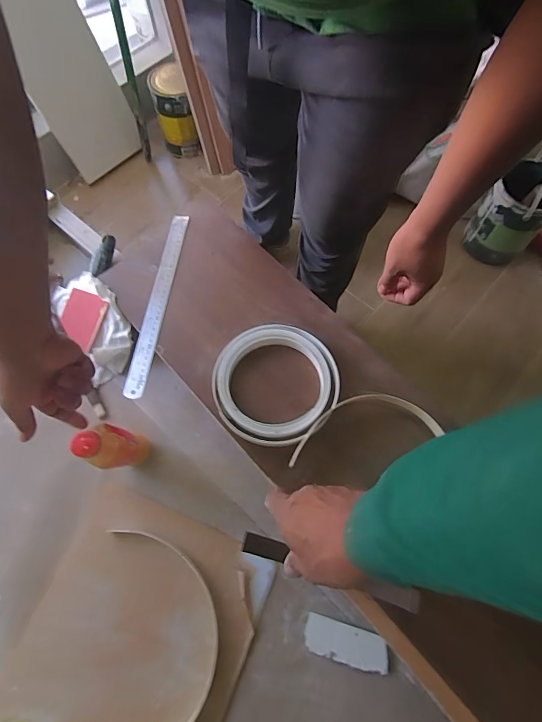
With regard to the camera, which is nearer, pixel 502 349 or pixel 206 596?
pixel 206 596

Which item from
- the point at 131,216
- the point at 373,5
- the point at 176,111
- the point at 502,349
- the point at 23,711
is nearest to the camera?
the point at 373,5

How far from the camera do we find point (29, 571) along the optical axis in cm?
52.9

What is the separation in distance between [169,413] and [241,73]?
0.47 m

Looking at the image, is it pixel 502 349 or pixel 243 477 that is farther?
pixel 502 349

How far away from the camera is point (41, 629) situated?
50.3 cm

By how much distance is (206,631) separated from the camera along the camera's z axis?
491mm

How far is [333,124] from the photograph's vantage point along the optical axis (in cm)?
46.5

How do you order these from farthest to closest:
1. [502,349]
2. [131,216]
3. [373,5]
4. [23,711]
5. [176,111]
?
[131,216] > [176,111] > [502,349] > [23,711] > [373,5]

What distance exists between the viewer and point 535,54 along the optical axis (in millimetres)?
316

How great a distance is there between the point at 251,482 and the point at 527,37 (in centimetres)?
56.5

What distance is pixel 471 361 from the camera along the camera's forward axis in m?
1.01

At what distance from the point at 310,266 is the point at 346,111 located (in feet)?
1.02

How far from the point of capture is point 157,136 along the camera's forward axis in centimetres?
133.5

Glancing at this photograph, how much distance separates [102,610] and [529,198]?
1.26 meters

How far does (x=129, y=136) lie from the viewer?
1279 mm

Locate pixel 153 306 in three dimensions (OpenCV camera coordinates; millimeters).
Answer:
(-188, -86, 623)

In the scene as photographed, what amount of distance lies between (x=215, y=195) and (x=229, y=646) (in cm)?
117.6

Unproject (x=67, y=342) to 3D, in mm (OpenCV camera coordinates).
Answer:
(-237, -21, 453)

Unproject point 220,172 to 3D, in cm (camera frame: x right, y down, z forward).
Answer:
(-16.8, -62.4, 129.0)

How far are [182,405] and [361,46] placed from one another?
1.672ft

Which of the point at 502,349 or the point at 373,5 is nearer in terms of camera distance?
the point at 373,5

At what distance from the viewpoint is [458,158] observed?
1.350 ft
